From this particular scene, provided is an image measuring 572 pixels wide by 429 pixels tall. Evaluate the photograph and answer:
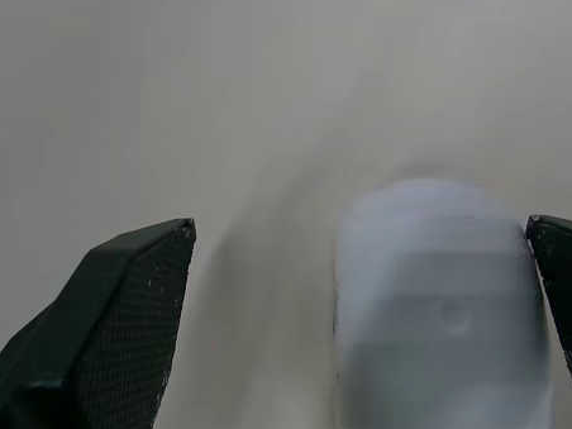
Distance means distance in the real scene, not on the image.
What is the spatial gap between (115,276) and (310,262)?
0.055 metres

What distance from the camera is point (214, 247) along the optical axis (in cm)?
11.9

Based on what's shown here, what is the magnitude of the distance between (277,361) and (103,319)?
0.052 meters

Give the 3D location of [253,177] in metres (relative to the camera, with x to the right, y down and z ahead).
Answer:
(-0.008, -0.009, 0.126)

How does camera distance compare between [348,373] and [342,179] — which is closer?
[348,373]

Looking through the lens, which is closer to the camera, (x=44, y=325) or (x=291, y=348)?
(x=44, y=325)

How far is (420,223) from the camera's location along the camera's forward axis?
9.0 cm

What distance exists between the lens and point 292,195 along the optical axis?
123 mm

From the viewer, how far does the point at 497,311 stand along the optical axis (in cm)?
8.5

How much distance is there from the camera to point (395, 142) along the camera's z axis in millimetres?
127

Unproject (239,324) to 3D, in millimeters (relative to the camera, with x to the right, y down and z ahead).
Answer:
(-10, 24, 111)

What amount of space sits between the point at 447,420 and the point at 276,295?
0.046 m

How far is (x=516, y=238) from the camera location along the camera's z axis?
0.304 ft

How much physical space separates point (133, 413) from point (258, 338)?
41mm

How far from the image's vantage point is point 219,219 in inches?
4.79

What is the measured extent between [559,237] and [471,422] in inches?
1.34

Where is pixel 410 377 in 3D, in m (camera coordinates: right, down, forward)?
(0.020, 0.027, 0.081)

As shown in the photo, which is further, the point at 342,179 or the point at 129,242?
the point at 342,179

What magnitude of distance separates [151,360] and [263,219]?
0.165ft

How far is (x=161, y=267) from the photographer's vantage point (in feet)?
0.273

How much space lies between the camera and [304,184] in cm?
12.4
